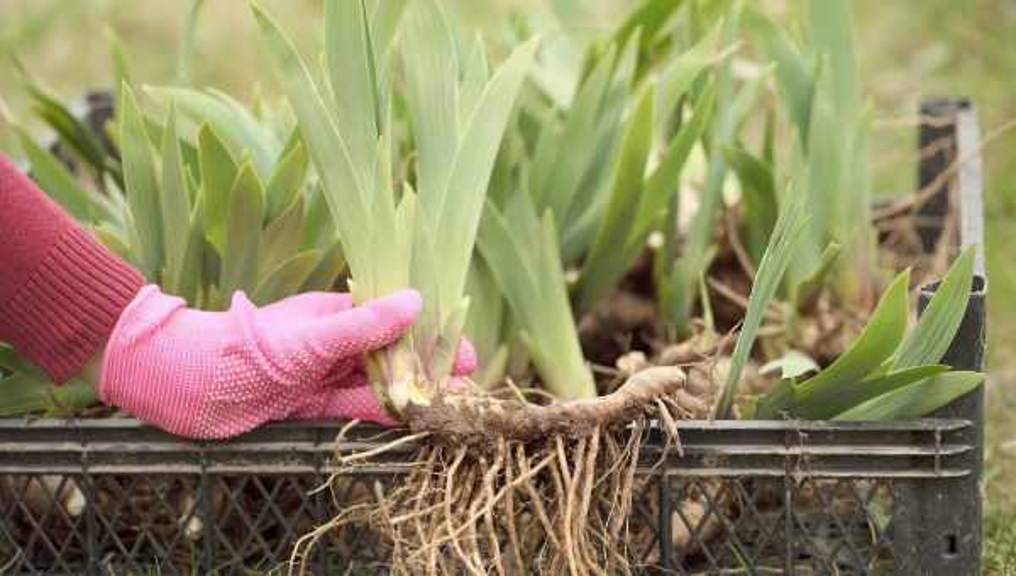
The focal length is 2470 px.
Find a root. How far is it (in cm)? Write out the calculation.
Location: (544, 417)
Endpoints: (412, 427), (696, 407)
Apparent size = sqrt((696 - 412)^2 + (427 - 407)^2) = 285 px
Physical size ≈ 13.8 cm
Distance from the camera = focal length * physical size / apparent size = 2470 * 13.8 / 285 = 119.6 cm
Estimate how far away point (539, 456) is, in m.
1.211
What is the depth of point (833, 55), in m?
1.456
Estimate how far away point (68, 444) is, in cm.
126.5
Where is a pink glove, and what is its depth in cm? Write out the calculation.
Location: (251, 361)
Endpoints: (102, 371), (468, 344)
Apparent size = sqrt((468 - 102)^2 + (371 - 344)^2) = 367 px
Physical size ≈ 18.4 cm
Distance from the camera = focal length * physical size / apparent size = 2470 * 18.4 / 367 = 123.8 cm
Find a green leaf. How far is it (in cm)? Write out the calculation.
Location: (464, 170)
Endpoints: (437, 305), (519, 48)
Apparent size = sqrt((519 - 437)^2 + (305 - 48)^2) = 270 px
Physical size ≈ 13.8 cm
Distance from the camera = focal length * physical size / apparent size = 2470 * 13.8 / 270 = 126.2 cm
